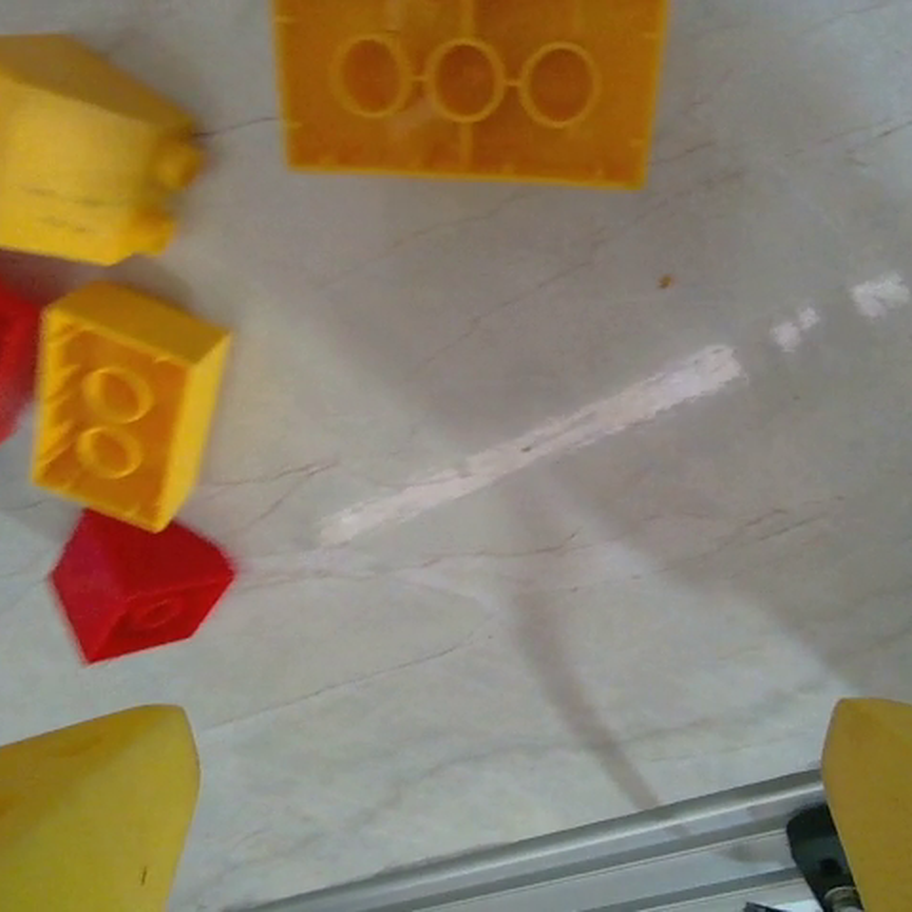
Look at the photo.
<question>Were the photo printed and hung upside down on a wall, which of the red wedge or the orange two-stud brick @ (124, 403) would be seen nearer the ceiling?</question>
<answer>the red wedge</answer>
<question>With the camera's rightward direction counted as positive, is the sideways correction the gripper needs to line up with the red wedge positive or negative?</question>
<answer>negative</answer>
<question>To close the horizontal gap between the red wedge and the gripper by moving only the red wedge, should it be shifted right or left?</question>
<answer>right</answer>
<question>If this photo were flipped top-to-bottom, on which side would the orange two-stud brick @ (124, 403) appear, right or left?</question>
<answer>left</answer>
